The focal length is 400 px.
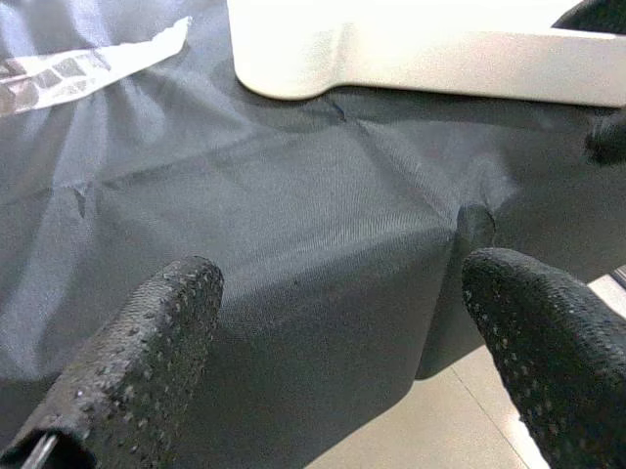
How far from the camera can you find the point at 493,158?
191mm

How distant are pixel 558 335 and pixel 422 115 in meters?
0.162

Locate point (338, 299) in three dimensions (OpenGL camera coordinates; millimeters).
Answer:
(9, -27, -149)

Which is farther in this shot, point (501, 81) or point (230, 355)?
point (501, 81)

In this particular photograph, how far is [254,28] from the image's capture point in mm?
185

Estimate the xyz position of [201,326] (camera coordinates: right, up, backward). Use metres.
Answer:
(-0.024, -0.022, -0.084)

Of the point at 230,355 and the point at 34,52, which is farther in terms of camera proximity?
the point at 34,52

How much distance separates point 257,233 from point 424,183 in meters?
0.079

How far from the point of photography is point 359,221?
159mm

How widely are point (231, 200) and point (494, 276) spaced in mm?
104

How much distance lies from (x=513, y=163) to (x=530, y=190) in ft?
0.054

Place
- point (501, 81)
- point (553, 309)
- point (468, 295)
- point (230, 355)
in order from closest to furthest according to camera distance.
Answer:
point (553, 309) → point (468, 295) → point (230, 355) → point (501, 81)

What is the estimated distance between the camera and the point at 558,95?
22.7cm

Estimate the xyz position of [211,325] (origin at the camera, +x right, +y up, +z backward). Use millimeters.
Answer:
(-24, -23, -91)

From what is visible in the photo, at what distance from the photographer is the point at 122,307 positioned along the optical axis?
0.073 meters

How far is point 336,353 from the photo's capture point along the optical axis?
0.525 ft

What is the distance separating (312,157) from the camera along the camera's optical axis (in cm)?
18.0

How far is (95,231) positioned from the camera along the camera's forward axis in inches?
5.59

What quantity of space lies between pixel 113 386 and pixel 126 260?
88mm

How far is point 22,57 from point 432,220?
22.5 cm

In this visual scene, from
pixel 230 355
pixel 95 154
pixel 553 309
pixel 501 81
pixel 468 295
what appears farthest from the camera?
pixel 501 81

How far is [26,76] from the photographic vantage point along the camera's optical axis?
0.198 m

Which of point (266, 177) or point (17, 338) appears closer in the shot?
point (17, 338)
